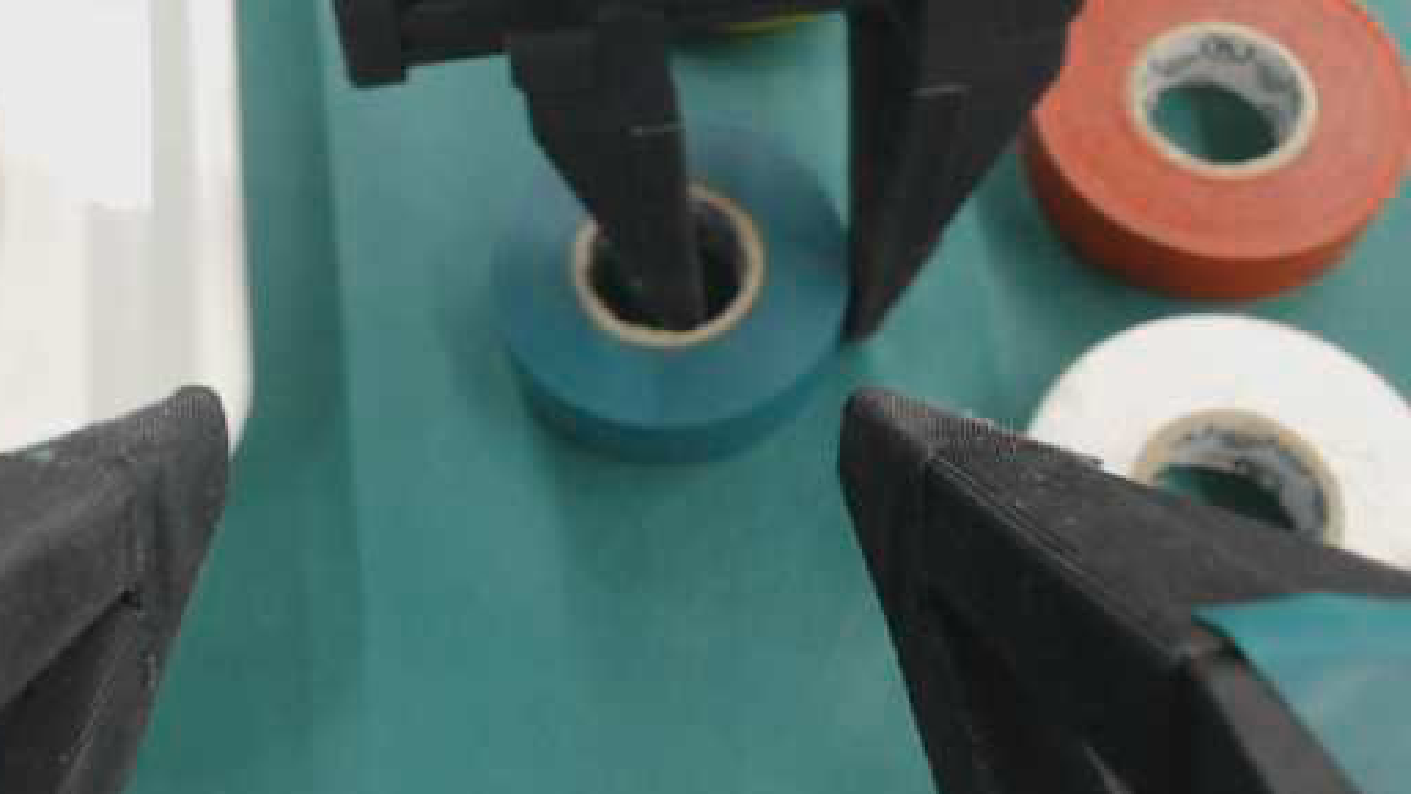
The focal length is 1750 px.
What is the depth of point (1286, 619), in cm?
10.0
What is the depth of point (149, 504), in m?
0.142
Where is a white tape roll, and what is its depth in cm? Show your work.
Location: (1255, 399)
Edges: (1230, 470), (1278, 324)
Apparent span = √((1278 - 1230)² + (470 - 324)²) = 154 px
True span ≈ 2.9 cm
Depth = focal length × true span / apparent span = 1750 × 2.9 / 154 = 33.0 cm
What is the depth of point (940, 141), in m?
0.288
